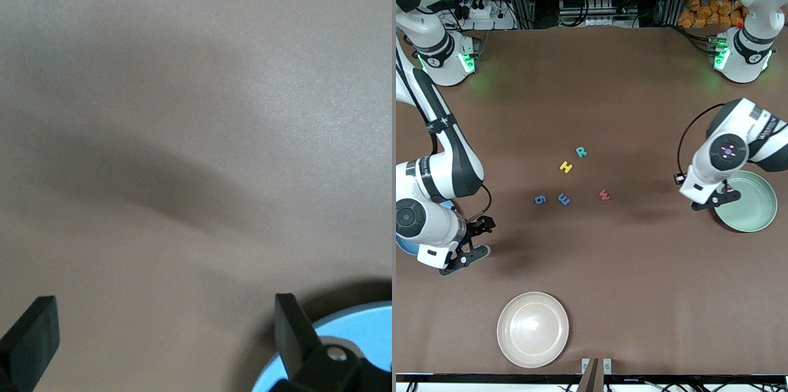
- left or right from the gripper to the blue plate at <381, 354>: right
- the blue plate at <381, 354> forward separation from the fingertips along the gripper's pointing direction: 6.8 centimetres
- the blue plate at <381, 354> vertical offset from gripper line, end-effector frame: down 7.4 centimetres
